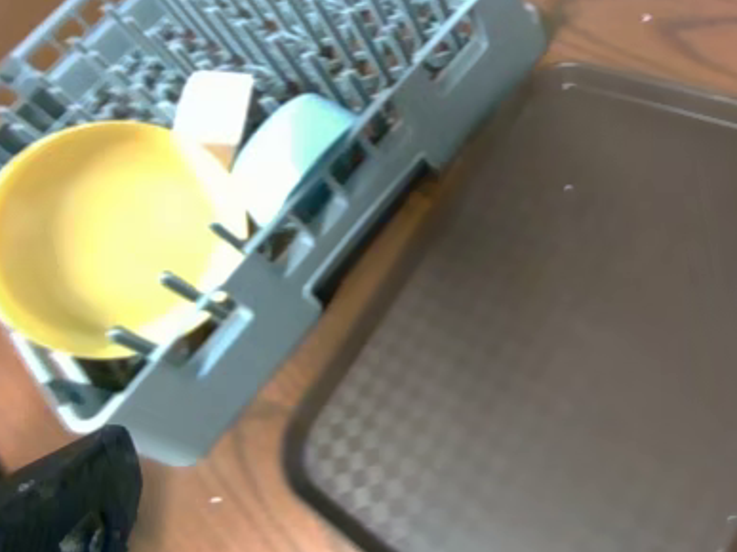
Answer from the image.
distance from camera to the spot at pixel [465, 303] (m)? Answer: 0.46 m
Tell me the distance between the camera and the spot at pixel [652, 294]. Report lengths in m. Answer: 0.40 m
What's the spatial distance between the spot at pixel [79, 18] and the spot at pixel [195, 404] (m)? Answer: 0.52 m
